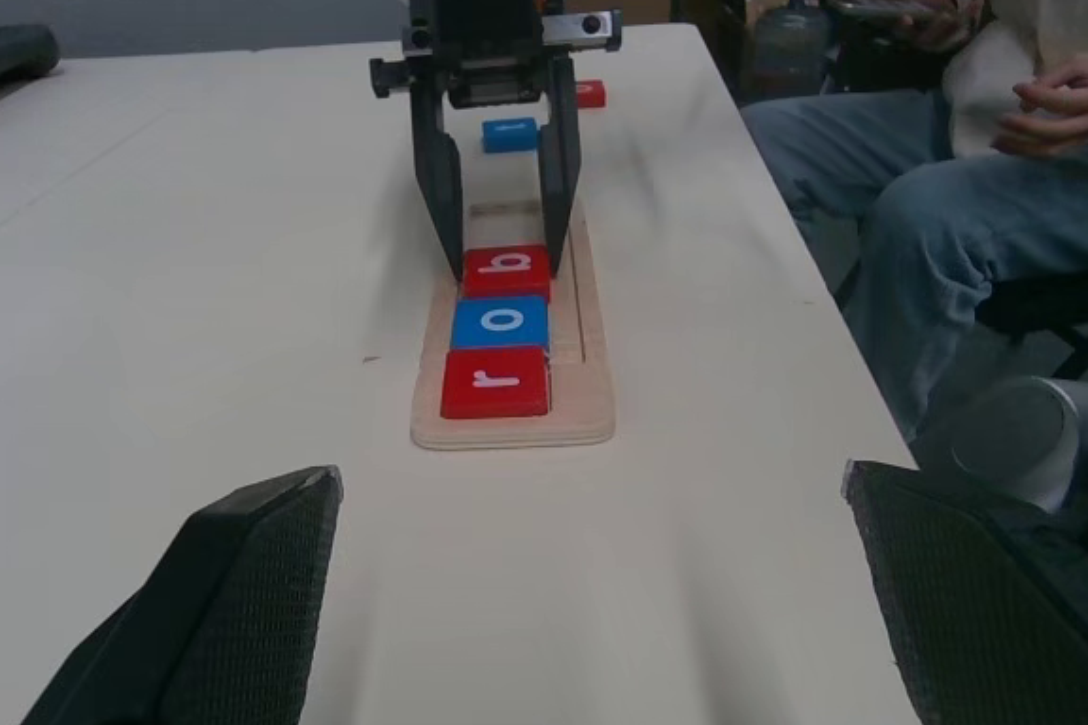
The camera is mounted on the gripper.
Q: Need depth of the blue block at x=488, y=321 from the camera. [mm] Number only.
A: 258
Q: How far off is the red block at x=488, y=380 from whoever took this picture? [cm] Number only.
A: 23.2
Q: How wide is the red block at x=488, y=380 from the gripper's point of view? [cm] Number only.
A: 3.2
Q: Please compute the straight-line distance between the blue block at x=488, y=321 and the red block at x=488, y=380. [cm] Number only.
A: 3.4
